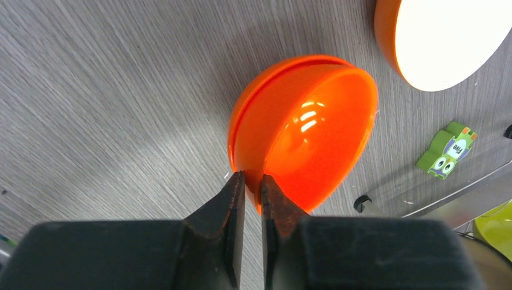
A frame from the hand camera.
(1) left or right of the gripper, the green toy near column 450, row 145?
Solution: Right.
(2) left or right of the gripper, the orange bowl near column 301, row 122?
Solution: Right.
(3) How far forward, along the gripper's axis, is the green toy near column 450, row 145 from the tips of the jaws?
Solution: 4.7 inches.
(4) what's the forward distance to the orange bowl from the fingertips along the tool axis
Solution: 2.3 inches.
